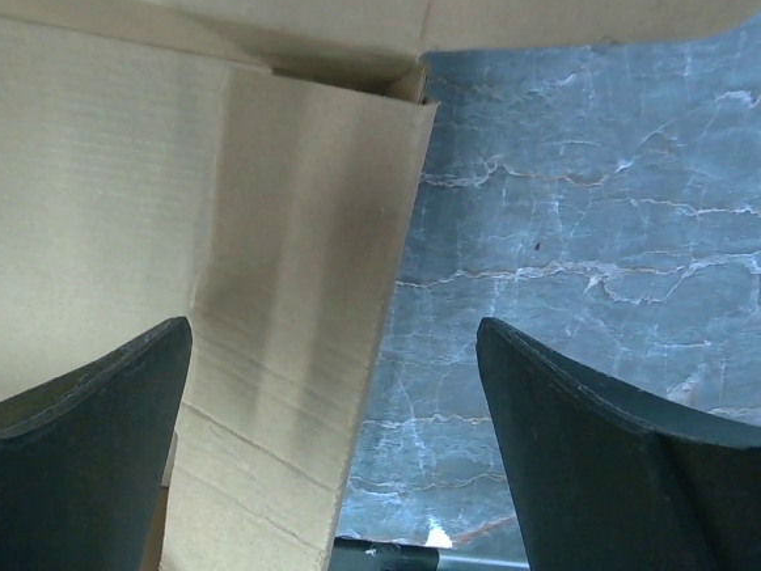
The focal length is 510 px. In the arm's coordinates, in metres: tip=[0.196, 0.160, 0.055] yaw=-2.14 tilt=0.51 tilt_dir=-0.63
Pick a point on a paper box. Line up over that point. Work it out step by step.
Paper box: at (172, 128)
Spot straight below the gripper: (332, 329)
Offset right in the picture ≈ -0.051 m
Offset up in the picture ≈ 0.053 m
Picture right, in the arm's axes = (cos(yaw), sin(yaw)) = (cos(-2.14), sin(-2.14)) = (-0.539, -0.842)
Picture up, in the arm's axes = (-sin(yaw), cos(yaw)) = (0.842, -0.539)
Move = offset right × picture right + offset up × picture up = -0.051 × (-0.539, -0.842) + 0.053 × (0.842, -0.539) = (0.072, 0.014) m
New position = tip + move = (0.196, 0.160) + (0.072, 0.014) = (0.268, 0.174) m
Length of the move = √(0.072² + 0.014²) = 0.073 m
Lined up to begin with (within 0.02 m)? 0.073 ≥ 0.02, so no
